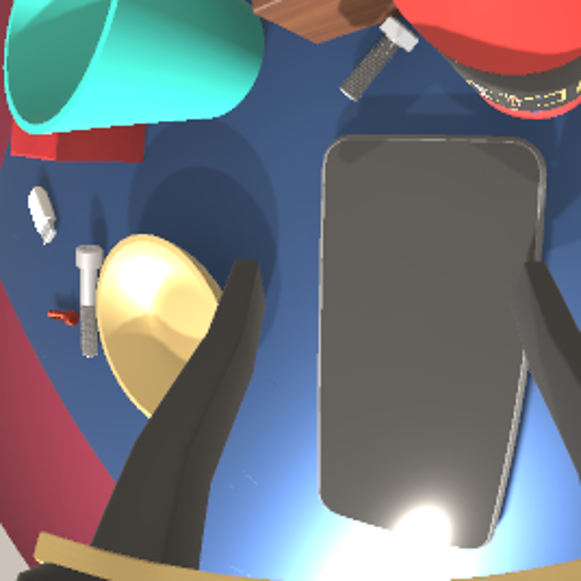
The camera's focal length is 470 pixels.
Of the bolt at (376, 59) and the spot at (37, 150), the lower depth value goes to the bolt at (376, 59).
The phone at (423, 328) appears at a camera distance of 146 millimetres.
How much farther the bowl at (152, 315) is than the cup at (146, 40) from the camera: 112 millimetres.
Given the spot at (22, 315) and the spot at (146, 128), the farther one from the lens is the spot at (22, 315).
